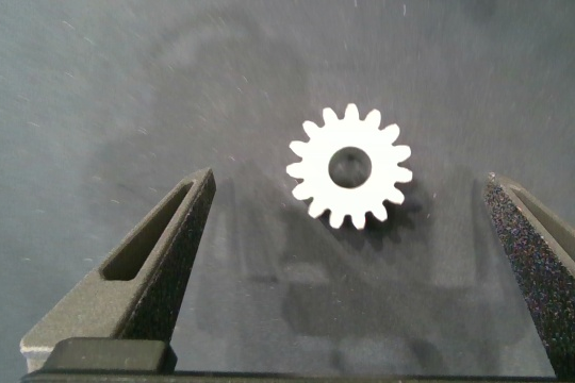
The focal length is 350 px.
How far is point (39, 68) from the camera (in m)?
0.15
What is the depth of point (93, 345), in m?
0.06
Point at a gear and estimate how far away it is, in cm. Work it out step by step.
Position in the image: (355, 133)
Opposite edges: (309, 206), (391, 124)
Apparent size = √((391 − 309)² + (206 − 124)²) = 116 px
Actual size ≈ 4.0 cm
Depth = focal length × actual size / apparent size = 350 × 4.0 / 116 = 12.1 cm
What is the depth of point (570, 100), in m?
0.14
